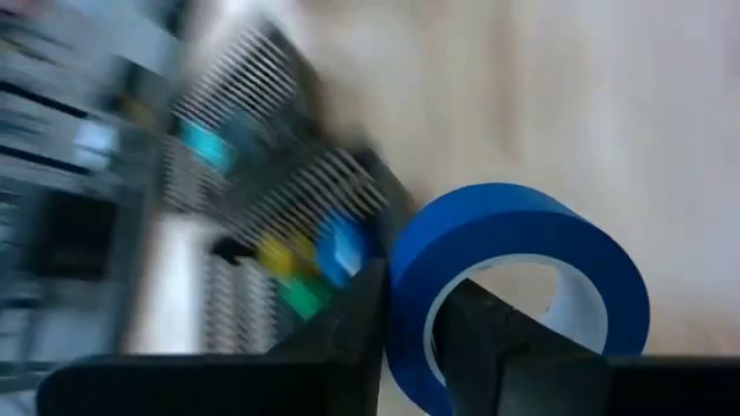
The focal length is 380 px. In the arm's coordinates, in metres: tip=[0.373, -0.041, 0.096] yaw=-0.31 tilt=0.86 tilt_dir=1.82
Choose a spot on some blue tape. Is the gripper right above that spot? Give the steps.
Blue tape: pixel (515, 288)
Where the gripper would land: (497, 307)
Error right in the picture ≈ 0.010 m
Error up in the picture ≈ 0.008 m
Picture right, in the arm's axes = (cos(yaw), sin(yaw)) = (cos(-0.31), sin(-0.31)) = (0.952, -0.305)
Picture up, in the arm's axes = (-sin(yaw), cos(yaw)) = (0.305, 0.952)
Move = error right × picture right + error up × picture up = 0.010 × (0.952, -0.305) + 0.008 × (0.305, 0.952) = (0.012, 0.005) m
Goal = tip + move = (0.373, -0.041) + (0.012, 0.005) = (0.385, -0.036) m
Distance to move = √(0.012² + 0.005²) = 0.013 m
Lined up (within 0.02 m)? 0.013 < 0.02, so yes
